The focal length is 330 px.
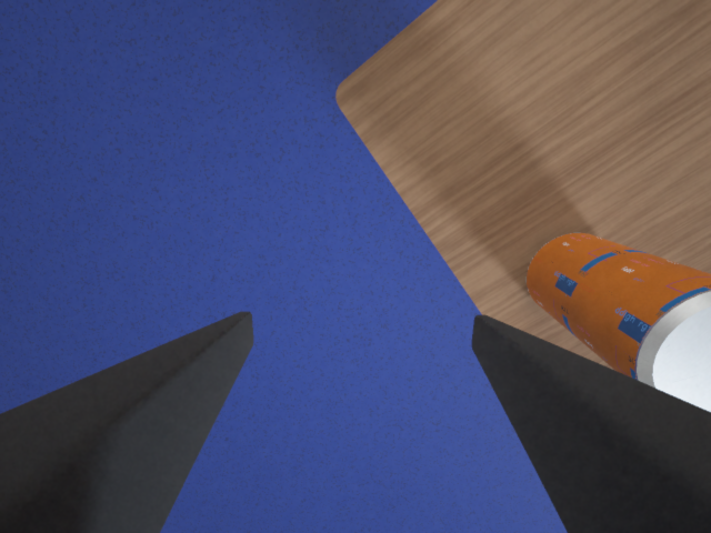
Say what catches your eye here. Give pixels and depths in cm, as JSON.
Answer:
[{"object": "can", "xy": [630, 310], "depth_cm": 16.1}]

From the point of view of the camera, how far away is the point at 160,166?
0.824ft

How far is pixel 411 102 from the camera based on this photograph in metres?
0.231

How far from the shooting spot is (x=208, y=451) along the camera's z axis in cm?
33.4

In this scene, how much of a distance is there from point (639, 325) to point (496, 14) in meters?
0.203

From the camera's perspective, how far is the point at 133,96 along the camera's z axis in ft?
0.778

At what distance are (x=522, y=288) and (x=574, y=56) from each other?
6.46 inches

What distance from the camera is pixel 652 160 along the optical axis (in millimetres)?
235

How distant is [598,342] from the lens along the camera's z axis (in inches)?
7.08

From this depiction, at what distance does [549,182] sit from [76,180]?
0.360 m

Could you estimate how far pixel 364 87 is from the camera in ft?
0.751

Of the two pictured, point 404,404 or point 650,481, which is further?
point 404,404

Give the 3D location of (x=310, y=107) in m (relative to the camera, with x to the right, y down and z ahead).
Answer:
(-0.032, -0.113, 0.234)

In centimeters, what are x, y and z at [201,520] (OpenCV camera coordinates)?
(-16.9, 27.9, 36.4)

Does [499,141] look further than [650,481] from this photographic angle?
Yes

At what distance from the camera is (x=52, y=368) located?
12.27 inches

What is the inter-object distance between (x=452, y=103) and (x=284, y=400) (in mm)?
286

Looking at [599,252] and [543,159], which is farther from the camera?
[543,159]
